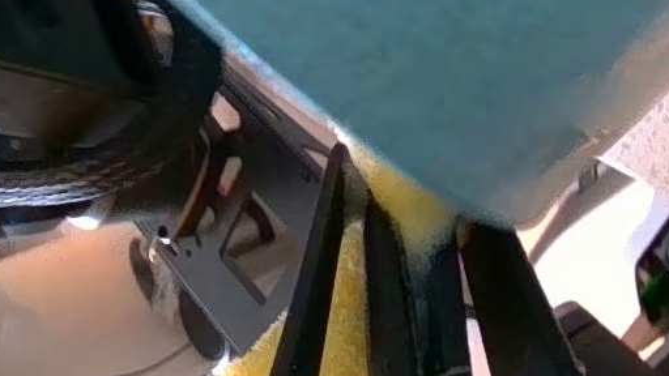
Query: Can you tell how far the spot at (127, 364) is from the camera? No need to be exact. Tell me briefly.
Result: The distance between the lens and the spot at (127, 364) is 192 cm.
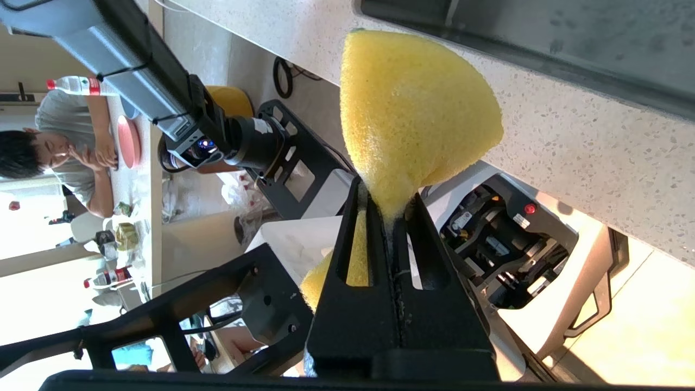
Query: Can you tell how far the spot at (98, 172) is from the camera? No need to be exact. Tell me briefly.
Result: The distance between the lens and the spot at (98, 172) is 170 cm.
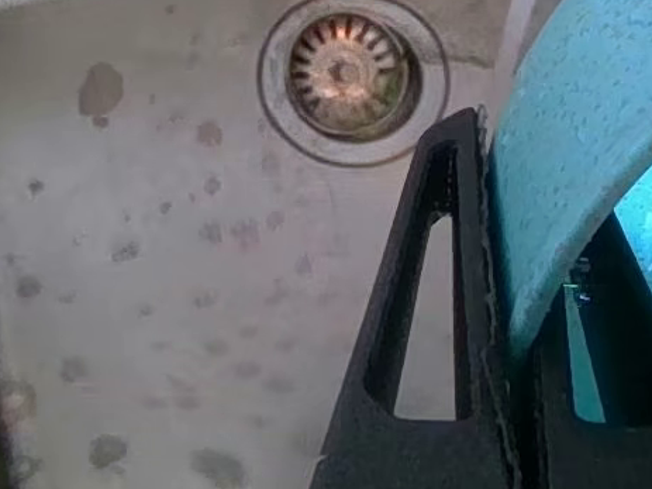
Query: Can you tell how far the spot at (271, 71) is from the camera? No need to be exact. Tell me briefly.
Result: The distance between the lens and the spot at (271, 71) is 59 cm.
